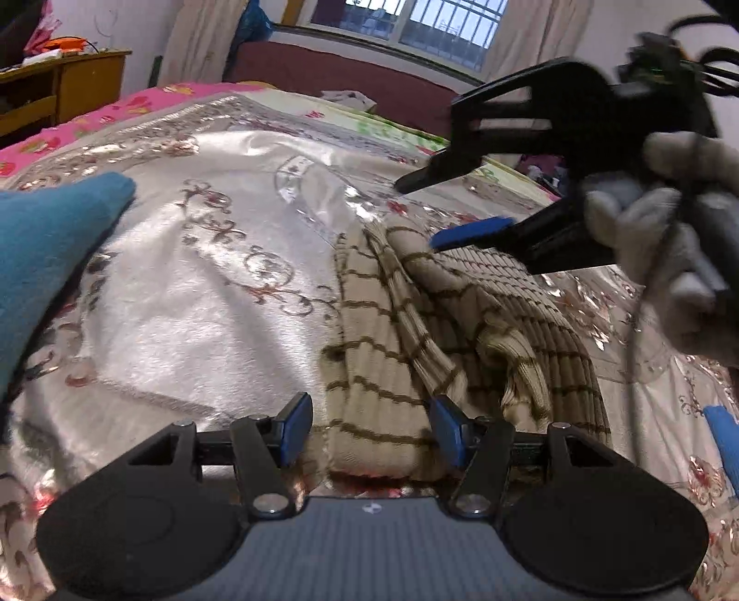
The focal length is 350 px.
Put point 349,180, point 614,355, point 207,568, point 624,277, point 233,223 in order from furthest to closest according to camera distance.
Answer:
point 624,277 > point 349,180 > point 614,355 > point 233,223 > point 207,568

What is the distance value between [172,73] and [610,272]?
7.801 feet

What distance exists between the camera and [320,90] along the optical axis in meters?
1.672

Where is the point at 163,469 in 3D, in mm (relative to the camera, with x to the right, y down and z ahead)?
(-48, 34, 63)

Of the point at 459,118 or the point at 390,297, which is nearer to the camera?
the point at 459,118

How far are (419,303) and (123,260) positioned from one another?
0.210 meters

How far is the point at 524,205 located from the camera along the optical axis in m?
0.799

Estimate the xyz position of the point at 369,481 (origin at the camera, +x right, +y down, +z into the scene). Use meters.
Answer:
(-0.001, 0.078, 0.156)

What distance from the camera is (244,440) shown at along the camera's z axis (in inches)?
3.37

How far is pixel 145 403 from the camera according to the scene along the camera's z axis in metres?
0.138

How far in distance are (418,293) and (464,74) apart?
87.63 inches

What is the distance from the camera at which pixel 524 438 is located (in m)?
0.092

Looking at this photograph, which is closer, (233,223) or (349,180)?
(233,223)

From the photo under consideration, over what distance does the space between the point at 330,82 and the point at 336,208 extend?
1832 mm

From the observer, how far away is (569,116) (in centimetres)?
11.7

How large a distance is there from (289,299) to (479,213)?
458 millimetres

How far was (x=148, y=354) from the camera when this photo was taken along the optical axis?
0.157 meters

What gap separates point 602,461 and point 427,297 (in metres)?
0.160

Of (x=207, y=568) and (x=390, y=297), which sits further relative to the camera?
(x=390, y=297)

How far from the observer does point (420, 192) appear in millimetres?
530

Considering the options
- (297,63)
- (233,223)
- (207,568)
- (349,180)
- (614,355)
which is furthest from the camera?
(297,63)

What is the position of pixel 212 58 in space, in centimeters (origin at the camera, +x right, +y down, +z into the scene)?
(-96.2, -157.6, 145.3)

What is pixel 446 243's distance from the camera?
0.712 feet
